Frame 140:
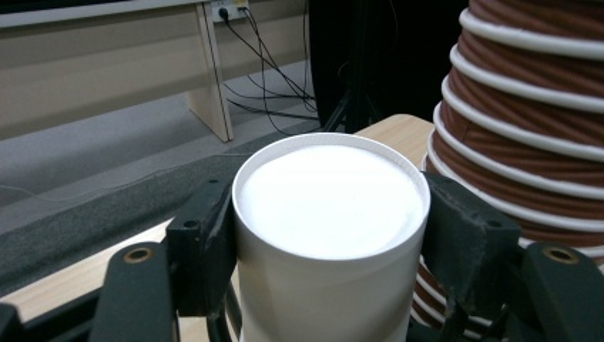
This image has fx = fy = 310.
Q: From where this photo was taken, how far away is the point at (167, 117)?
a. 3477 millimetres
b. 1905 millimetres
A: b.
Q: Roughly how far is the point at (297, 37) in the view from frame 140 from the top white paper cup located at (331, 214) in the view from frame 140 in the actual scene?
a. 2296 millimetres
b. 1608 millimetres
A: b.
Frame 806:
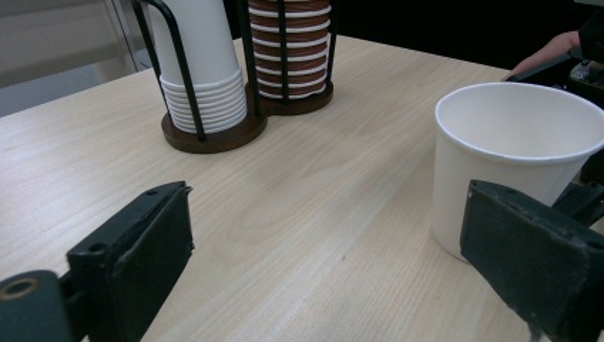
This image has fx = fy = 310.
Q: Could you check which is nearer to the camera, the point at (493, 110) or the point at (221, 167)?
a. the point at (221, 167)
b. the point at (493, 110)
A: b.
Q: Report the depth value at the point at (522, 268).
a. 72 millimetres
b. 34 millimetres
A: a.
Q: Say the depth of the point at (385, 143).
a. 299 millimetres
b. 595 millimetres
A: a.
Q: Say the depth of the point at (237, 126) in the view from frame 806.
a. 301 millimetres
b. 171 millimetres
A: a.
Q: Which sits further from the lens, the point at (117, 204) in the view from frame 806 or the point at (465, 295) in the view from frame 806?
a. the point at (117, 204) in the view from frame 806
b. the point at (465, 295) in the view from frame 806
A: a.
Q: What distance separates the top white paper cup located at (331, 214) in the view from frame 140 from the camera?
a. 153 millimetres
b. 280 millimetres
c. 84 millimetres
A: c.
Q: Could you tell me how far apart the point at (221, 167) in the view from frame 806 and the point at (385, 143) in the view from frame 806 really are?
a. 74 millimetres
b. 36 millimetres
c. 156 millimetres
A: c.
